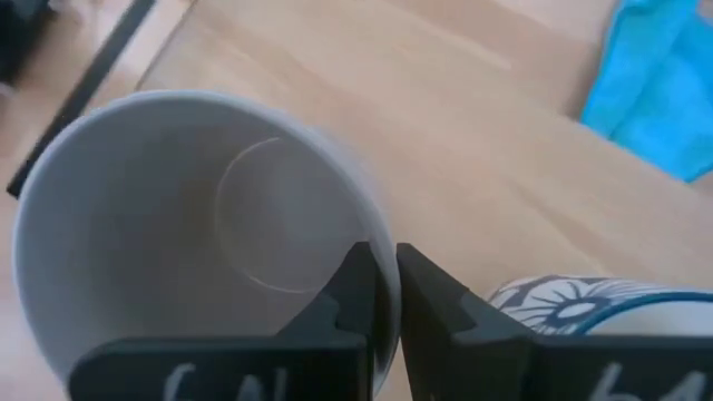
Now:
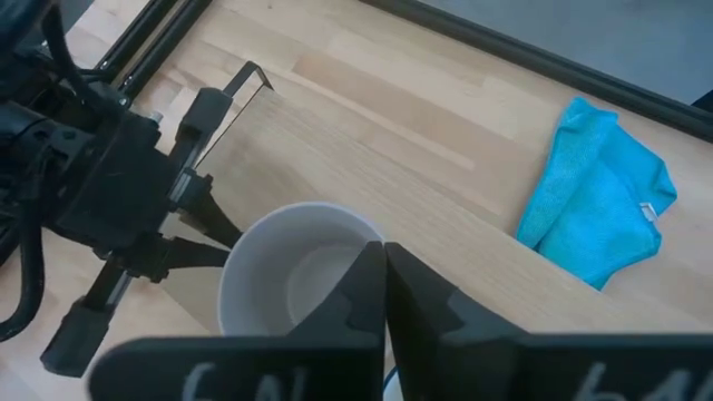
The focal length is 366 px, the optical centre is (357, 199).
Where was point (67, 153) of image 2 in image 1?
moved
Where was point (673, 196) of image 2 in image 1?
out of view
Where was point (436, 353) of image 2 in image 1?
on the gripper
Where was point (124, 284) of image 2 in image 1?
moved
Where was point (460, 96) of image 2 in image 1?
out of view
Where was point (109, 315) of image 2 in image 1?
moved
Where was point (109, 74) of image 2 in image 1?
out of view
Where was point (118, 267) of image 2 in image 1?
moved
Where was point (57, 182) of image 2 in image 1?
moved
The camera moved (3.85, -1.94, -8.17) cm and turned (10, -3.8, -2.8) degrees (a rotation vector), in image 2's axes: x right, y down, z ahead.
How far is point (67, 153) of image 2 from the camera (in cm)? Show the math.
In image 1: it moved, so can't triangulate
Depth ≈ 17.6 cm
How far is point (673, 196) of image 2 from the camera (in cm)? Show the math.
In image 1: out of view, so can't triangulate
Depth ≈ 39.7 cm
